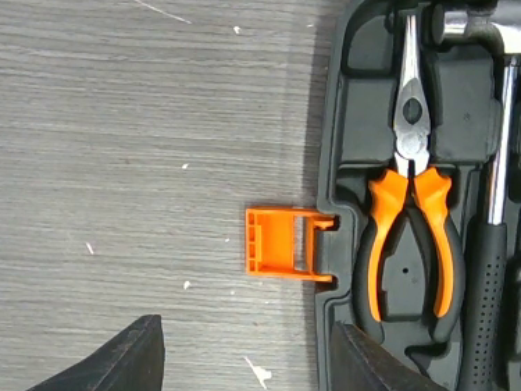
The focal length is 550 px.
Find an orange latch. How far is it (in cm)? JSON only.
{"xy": [273, 256], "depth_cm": 29.8}
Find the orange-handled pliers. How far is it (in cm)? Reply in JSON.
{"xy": [411, 124], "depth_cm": 26.1}
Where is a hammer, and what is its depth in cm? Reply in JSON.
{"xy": [507, 24], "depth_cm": 25.0}
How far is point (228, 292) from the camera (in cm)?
30.9
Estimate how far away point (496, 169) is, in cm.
26.9
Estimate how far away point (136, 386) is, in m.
0.11
